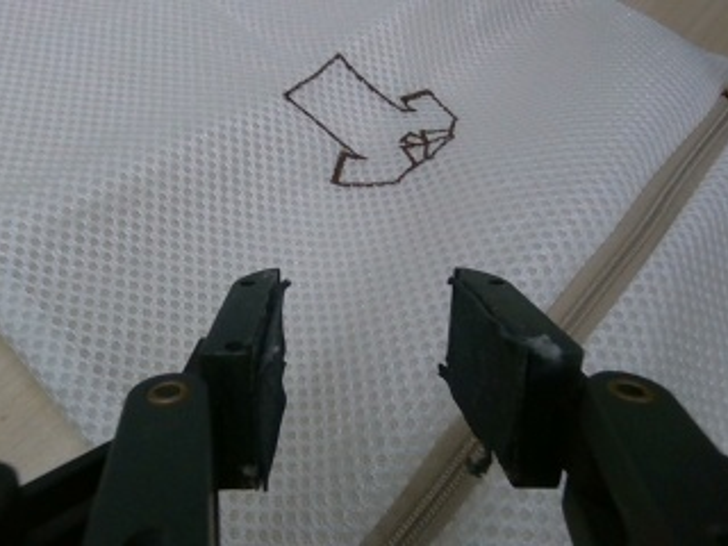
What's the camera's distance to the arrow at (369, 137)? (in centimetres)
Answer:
about 19.5 cm
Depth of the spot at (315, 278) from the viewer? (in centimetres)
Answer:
about 16.2 cm
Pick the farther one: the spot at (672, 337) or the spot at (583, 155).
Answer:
the spot at (583, 155)
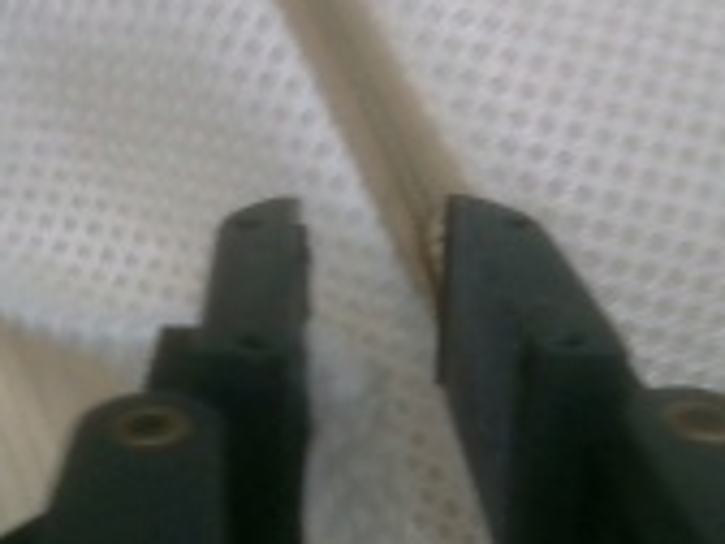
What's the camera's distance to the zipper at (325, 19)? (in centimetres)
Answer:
about 12.9 cm
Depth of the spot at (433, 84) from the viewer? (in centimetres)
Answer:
about 11.9 cm
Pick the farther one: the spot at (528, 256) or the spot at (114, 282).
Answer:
the spot at (114, 282)
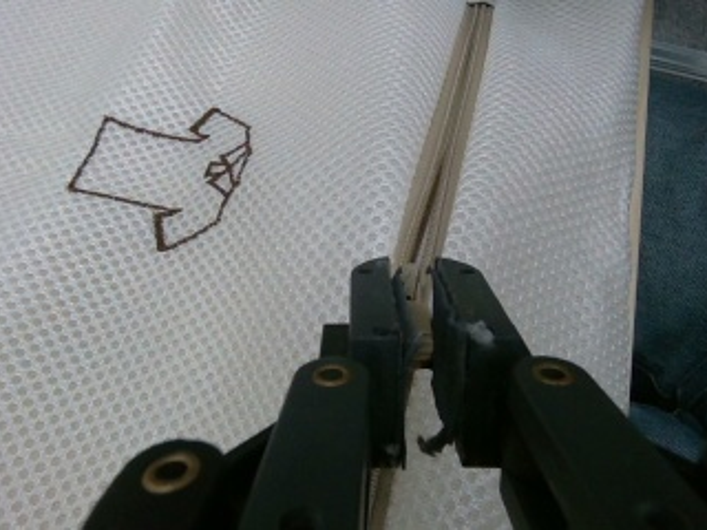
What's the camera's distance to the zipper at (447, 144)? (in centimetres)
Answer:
about 18.7 cm
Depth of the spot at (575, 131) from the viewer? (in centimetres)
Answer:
about 18.9 cm
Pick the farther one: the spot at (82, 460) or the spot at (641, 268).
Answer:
the spot at (641, 268)
